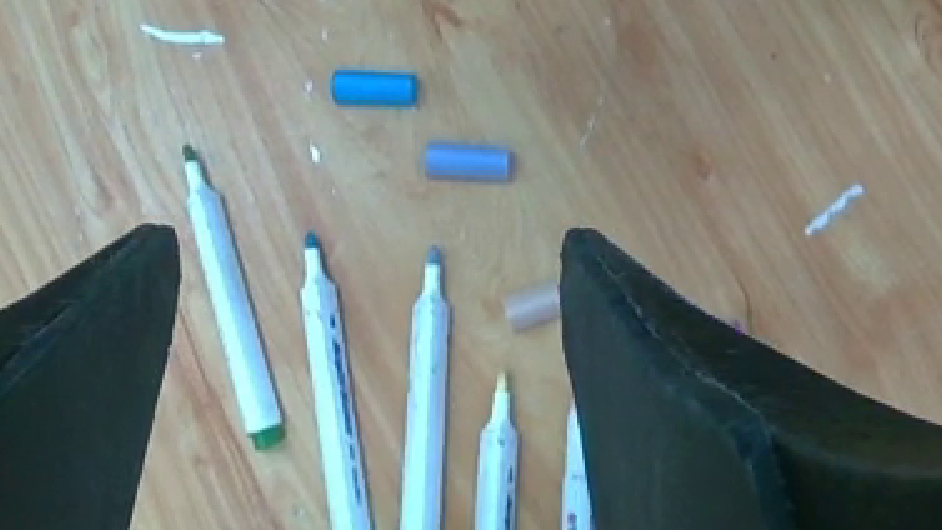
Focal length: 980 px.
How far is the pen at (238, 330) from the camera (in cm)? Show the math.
Real size ~ 11.1 cm
Endpoints: (190, 149), (269, 446)
Size in pixels = sqrt((269 - 190)**2 + (446 - 149)**2) = 307 px
Depth = focal length * real size / size in pixels = 980 * 11.1 / 307 = 35.4 cm
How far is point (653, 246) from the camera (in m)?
0.35
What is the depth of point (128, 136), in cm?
37.2
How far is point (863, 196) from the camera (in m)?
0.34
